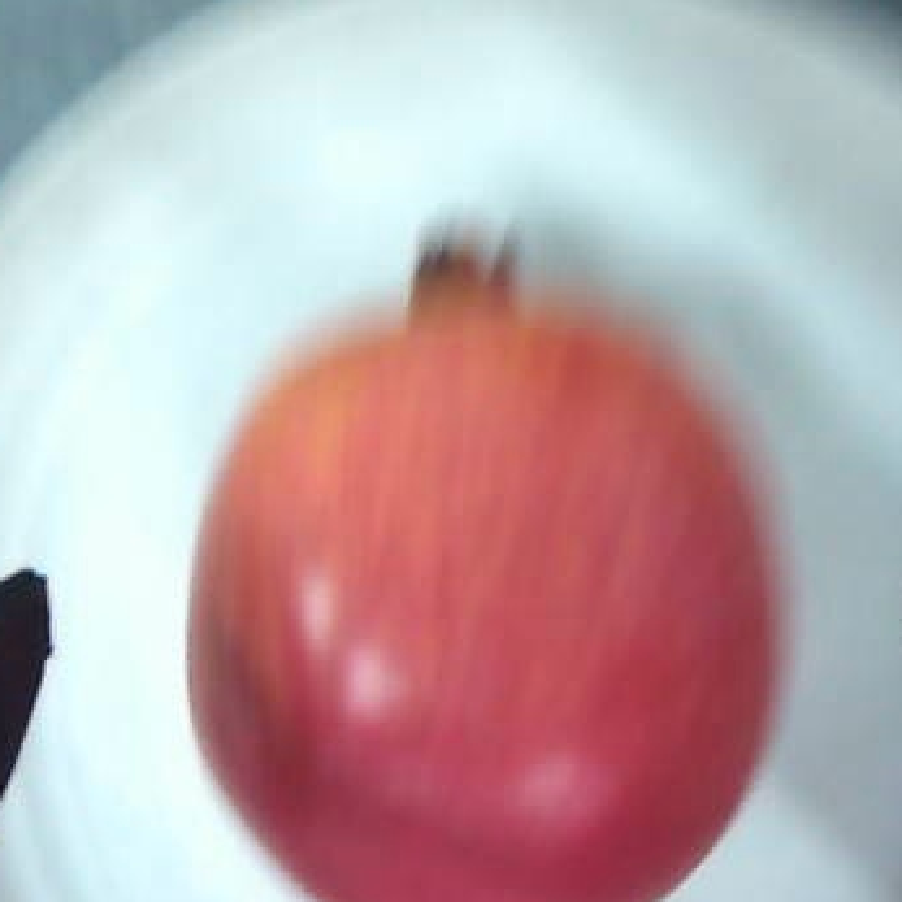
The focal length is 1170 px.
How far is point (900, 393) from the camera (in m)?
0.19
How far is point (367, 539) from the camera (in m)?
0.13
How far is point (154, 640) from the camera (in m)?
0.20
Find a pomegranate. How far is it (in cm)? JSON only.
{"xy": [482, 645], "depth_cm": 12.3}
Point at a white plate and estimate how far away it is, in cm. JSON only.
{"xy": [708, 139], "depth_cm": 20.5}
